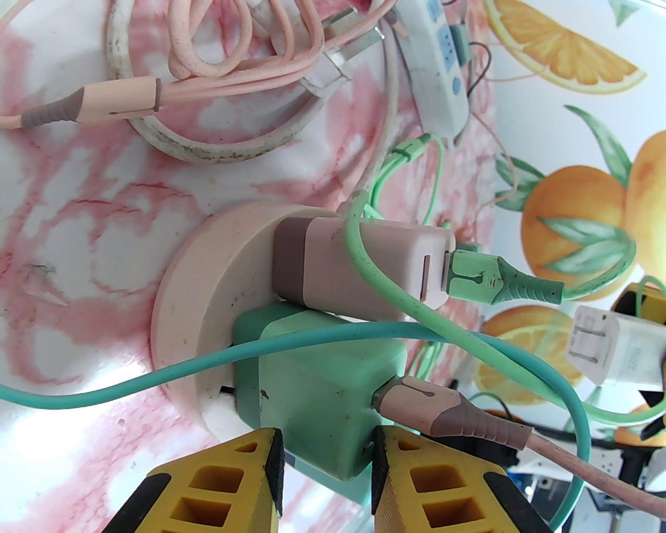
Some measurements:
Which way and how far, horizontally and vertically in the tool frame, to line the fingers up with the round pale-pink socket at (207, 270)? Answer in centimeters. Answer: You'd move 2.7 centimeters to the left and 3.7 centimeters up.
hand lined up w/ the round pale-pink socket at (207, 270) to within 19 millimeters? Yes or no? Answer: no
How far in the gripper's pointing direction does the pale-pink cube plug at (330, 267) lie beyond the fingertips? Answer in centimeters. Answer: 2.7 centimeters more.
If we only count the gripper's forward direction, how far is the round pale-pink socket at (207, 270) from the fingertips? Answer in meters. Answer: Looks like 0.028 meters.
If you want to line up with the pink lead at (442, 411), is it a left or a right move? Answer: Right.
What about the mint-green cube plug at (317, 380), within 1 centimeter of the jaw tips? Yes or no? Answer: no
